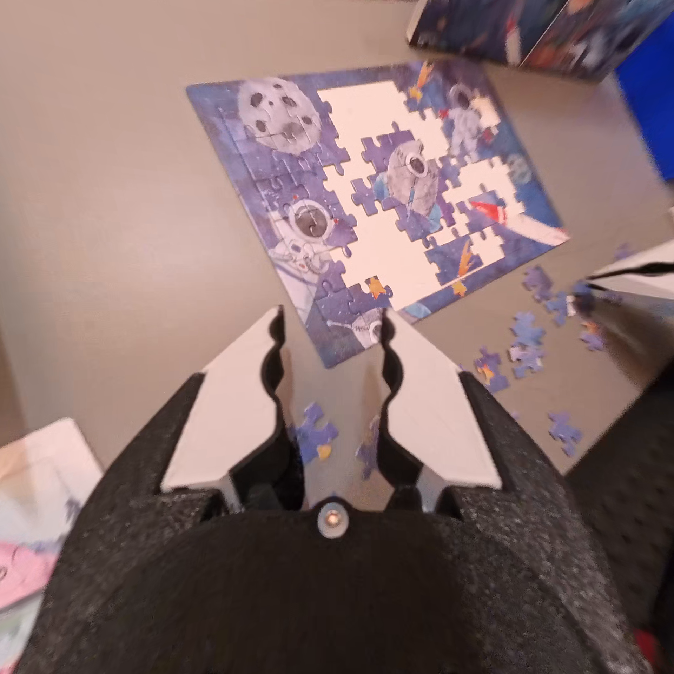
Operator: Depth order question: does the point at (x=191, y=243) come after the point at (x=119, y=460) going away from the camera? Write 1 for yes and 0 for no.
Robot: 1
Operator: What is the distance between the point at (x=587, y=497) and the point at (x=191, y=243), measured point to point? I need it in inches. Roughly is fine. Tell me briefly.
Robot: Best guess: 14 inches.
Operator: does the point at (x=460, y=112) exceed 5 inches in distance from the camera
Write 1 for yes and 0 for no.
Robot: 1
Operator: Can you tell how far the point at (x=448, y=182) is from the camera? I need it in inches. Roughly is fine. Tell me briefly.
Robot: About 10 inches from the camera.
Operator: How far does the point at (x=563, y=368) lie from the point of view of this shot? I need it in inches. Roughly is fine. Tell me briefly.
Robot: 10 inches.
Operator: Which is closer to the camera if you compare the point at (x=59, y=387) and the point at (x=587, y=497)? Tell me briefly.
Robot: It's the point at (x=59, y=387).
